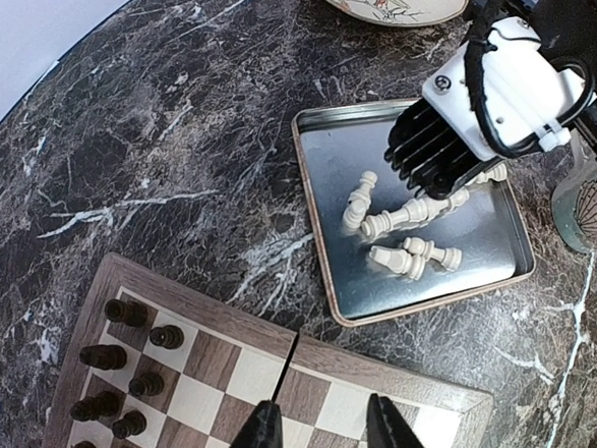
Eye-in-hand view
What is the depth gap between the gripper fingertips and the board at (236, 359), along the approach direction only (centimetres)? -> 8.6
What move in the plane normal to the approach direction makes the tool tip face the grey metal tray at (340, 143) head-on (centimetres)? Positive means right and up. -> 1.5, 3.8
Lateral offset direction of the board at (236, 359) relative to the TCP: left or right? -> left
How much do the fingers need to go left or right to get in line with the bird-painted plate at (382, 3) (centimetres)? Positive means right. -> 6.9
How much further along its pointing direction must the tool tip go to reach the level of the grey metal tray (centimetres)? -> 21.8
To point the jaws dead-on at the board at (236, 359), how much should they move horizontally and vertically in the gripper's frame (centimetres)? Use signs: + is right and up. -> -5.2, -6.6
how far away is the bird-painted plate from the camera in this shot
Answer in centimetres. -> 32.8
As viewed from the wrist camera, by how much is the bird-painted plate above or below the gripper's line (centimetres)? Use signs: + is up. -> 18.1
